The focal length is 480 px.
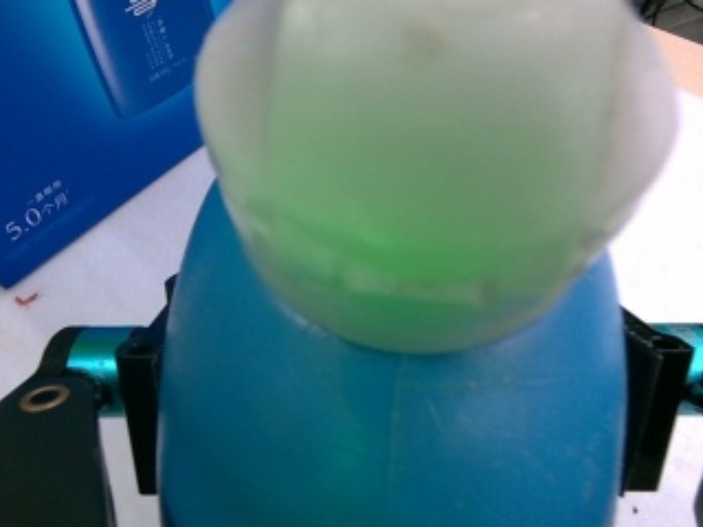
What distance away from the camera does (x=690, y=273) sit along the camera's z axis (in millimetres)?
245

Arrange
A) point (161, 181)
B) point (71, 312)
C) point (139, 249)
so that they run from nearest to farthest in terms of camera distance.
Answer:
1. point (71, 312)
2. point (139, 249)
3. point (161, 181)

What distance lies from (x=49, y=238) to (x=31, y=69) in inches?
3.32

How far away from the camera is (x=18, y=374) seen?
208mm

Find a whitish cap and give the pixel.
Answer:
(433, 165)

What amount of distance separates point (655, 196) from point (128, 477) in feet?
0.98

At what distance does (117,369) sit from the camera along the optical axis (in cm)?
8.1

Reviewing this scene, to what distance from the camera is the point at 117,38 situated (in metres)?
0.20

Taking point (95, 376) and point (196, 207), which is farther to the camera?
point (196, 207)

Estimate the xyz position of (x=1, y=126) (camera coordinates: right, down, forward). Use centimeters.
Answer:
(-14.2, -5.6, 18.4)

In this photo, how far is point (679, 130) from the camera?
0.29 metres

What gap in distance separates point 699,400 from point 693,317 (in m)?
0.18

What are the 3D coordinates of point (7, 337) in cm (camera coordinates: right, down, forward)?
(-16.4, 3.5, 21.7)

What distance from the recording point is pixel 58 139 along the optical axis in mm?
207

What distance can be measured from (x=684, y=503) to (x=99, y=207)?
294 mm

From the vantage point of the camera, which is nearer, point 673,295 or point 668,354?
point 668,354

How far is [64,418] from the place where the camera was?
0.07 meters

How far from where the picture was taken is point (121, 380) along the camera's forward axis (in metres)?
0.08
